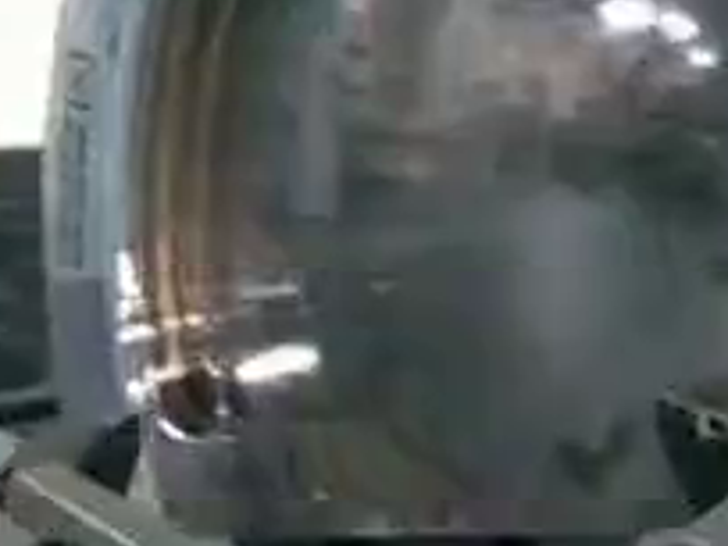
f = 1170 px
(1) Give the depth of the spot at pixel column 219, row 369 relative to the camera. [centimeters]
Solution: approximately 46.8 cm
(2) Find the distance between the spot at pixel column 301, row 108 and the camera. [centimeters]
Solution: approximately 46.1 cm
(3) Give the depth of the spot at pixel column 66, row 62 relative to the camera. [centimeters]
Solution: approximately 44.8 cm
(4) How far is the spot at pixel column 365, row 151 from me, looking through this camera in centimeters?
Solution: approximately 46.6 cm
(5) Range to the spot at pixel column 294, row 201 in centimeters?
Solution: approximately 47.0 cm
